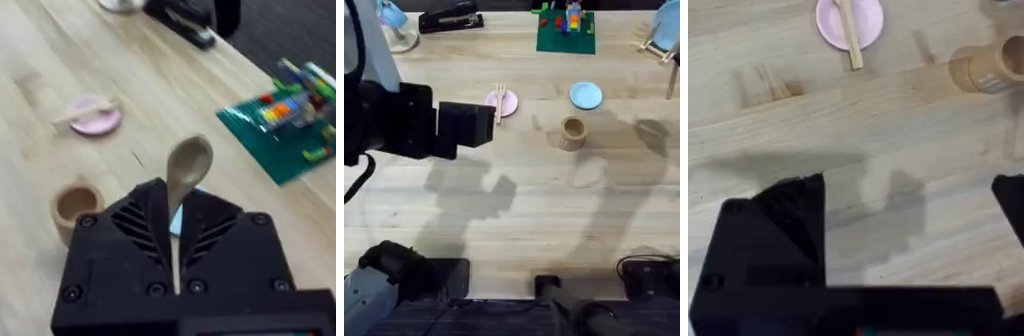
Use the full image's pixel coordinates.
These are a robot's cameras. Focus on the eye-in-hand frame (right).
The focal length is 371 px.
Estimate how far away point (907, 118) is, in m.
0.44
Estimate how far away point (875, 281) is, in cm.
42.3
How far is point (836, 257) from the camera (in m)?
0.42
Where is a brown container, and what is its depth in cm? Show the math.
Location: (999, 63)
Opposite edges: (995, 40), (1018, 85)
Apparent span = sqrt((1018 - 995)^2 + (85 - 40)^2) = 51 px
Physical span ≈ 5.5 cm
Depth = focal length * physical span / apparent span = 371 * 5.5 / 51 = 40.0 cm
